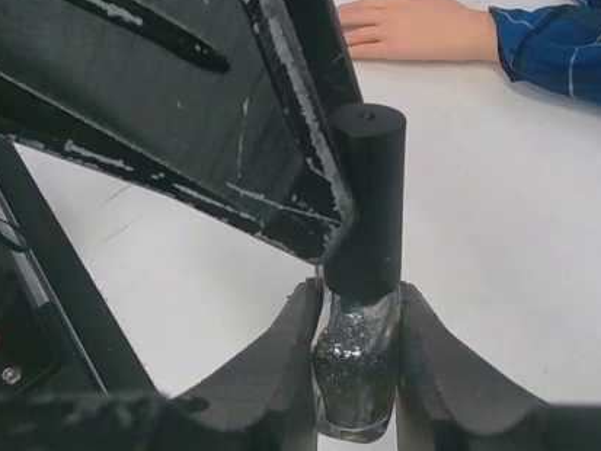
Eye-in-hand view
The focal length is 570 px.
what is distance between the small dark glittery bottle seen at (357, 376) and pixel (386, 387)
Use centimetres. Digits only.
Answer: 0.8
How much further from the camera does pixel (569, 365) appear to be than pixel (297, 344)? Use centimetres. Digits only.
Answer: 27.1
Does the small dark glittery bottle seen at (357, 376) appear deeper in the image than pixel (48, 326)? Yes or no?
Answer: No
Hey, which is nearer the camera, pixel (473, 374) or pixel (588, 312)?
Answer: pixel (473, 374)
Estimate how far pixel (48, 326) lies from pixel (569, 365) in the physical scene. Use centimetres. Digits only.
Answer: 41.0
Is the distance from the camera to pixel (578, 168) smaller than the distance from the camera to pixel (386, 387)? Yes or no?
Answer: No
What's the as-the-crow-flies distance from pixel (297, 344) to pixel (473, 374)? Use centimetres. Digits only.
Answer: 3.3
